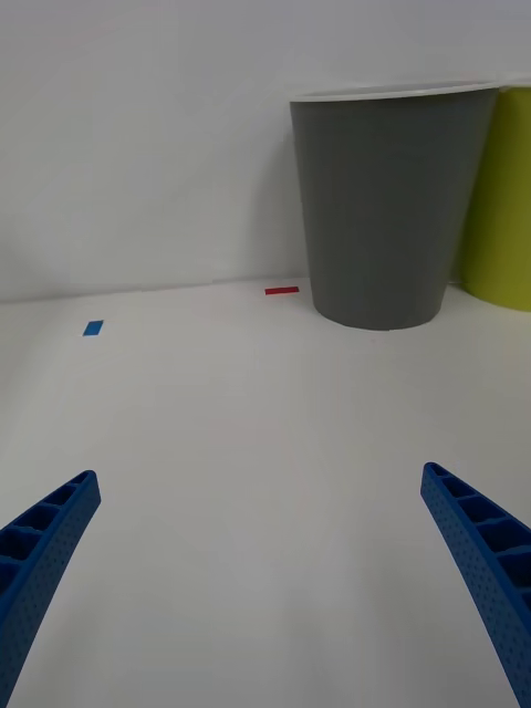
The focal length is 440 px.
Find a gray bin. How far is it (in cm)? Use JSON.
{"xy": [386, 197], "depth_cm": 39.8}
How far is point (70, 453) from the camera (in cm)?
35.0
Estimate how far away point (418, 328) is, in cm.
48.8
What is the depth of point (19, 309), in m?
0.588
